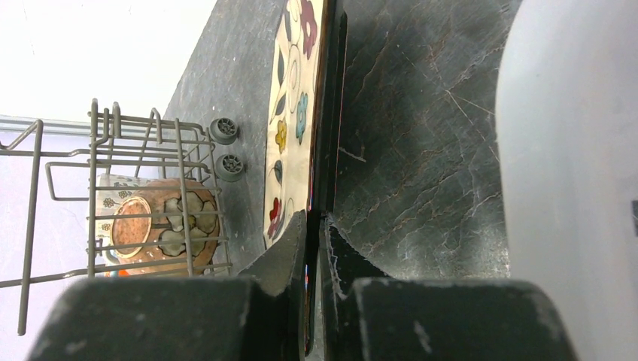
Depth of the point at <378, 84> from the viewer?
0.224 metres
The point at <458, 164> vs the point at <348, 185>: is the first one nearer the camera? (Y/N)
Y
Which is closer to the camera if you compare the point at <25, 90> and the point at <215, 59>?
The point at <215, 59>
